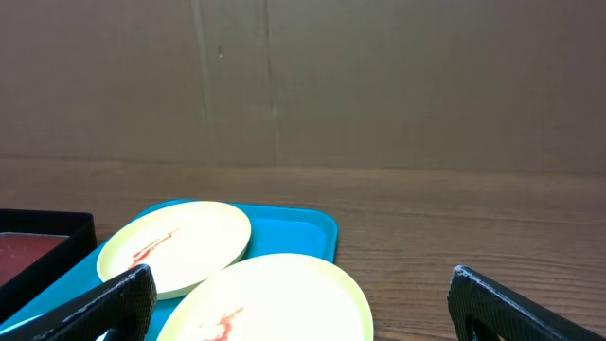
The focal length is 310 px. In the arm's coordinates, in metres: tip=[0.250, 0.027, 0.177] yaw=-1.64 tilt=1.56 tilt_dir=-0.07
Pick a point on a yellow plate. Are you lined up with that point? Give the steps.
Yellow plate: pixel (282, 296)
Going straight down, the gripper lands: below the picture
Error right in the picture ~ -0.027 m
Error up in the picture ~ 0.157 m
Picture right, in the arm's axes = (cos(yaw), sin(yaw)) = (cos(-1.64), sin(-1.64)) = (-0.069, -0.998)
Picture up, in the arm's axes = (-sin(yaw), cos(yaw)) = (0.998, -0.069)
Move = error right * picture right + error up * picture up = -0.027 * (-0.069, -0.998) + 0.157 * (0.998, -0.069) = (0.159, 0.016) m
New position = tip + move = (0.250, 0.027) + (0.159, 0.016) = (0.409, 0.043) m
Length of the move = sqrt(0.159**2 + 0.016**2) = 0.160 m
Lined up (within 0.02 m)? 0.160 >= 0.02, so no
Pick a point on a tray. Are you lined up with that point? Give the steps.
Tray: pixel (291, 230)
Going straight down, the gripper lands: below the picture
Error right in the picture ~ -0.022 m
Error up in the picture ~ 0.280 m
Picture right, in the arm's axes = (cos(yaw), sin(yaw)) = (cos(-1.64), sin(-1.64)) = (-0.069, -0.998)
Picture up, in the arm's axes = (-sin(yaw), cos(yaw)) = (0.998, -0.069)
Move = error right * picture right + error up * picture up = -0.022 * (-0.069, -0.998) + 0.280 * (0.998, -0.069) = (0.281, 0.003) m
New position = tip + move = (0.250, 0.027) + (0.281, 0.003) = (0.531, 0.030) m
Length of the move = sqrt(0.281**2 + 0.003**2) = 0.281 m
Lined up (within 0.02 m)? 0.281 >= 0.02, so no
